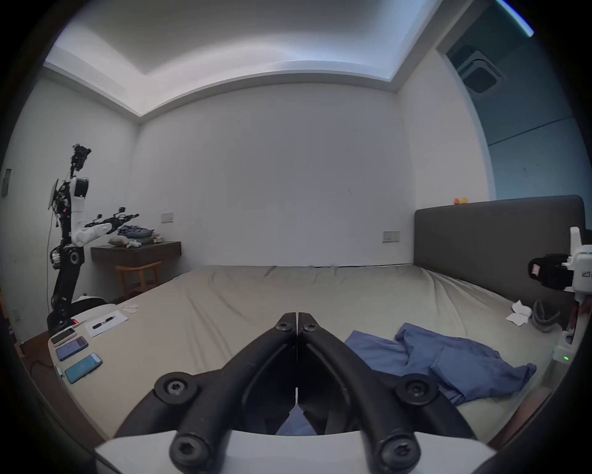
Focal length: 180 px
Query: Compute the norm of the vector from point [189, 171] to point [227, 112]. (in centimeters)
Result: 72.6 cm or so.
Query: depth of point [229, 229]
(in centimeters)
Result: Estimated at 149.4 cm.
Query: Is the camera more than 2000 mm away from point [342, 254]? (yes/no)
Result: No
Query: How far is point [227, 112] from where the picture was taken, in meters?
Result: 1.411 m or so.
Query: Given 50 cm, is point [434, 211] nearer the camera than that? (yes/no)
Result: No
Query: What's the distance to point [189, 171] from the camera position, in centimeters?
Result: It's roughly 146.3 cm from the lens.
